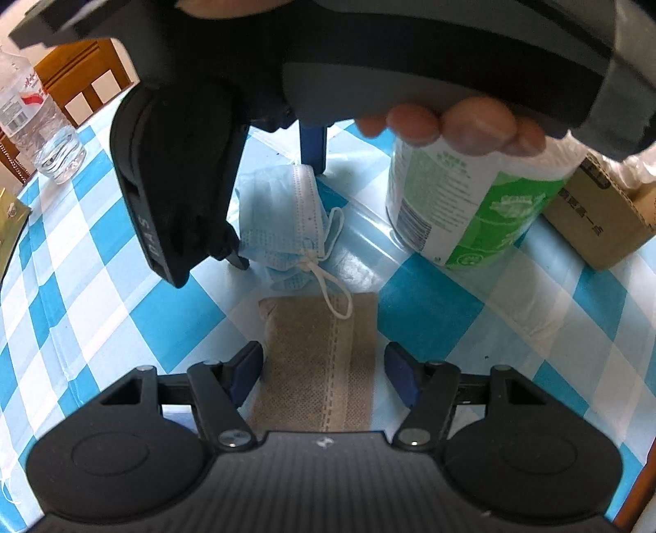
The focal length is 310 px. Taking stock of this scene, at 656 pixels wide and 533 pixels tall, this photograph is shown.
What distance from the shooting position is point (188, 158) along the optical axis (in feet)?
0.285

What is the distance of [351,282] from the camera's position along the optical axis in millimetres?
183

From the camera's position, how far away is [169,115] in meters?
0.069

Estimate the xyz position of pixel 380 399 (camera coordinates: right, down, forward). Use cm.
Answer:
(3.0, 6.7, 15.5)

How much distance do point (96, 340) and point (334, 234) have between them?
0.631 feet

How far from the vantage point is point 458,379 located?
0.087 meters

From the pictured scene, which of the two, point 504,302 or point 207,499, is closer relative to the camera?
point 207,499

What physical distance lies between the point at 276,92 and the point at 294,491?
0.112 metres

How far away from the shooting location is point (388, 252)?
18.9 centimetres

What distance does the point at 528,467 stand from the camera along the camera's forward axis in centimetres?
4.2

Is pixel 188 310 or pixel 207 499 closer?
pixel 207 499

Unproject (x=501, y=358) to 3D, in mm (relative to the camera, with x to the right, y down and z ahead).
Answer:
(106, 49, 157)

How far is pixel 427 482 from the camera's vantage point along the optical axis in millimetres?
45

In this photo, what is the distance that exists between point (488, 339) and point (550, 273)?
75 mm

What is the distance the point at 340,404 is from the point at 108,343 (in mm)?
168

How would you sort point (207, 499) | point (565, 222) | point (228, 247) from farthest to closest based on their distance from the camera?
point (565, 222) → point (228, 247) → point (207, 499)

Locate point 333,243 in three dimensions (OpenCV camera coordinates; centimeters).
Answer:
(0.5, -2.0, 19.2)

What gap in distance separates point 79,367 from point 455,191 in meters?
0.272

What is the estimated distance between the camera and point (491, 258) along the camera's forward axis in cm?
16.7

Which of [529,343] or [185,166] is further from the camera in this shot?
[529,343]

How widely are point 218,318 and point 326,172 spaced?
0.423ft

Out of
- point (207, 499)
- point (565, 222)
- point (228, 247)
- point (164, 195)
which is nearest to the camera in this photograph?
point (207, 499)

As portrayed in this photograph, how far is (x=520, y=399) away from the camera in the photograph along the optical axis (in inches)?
2.96
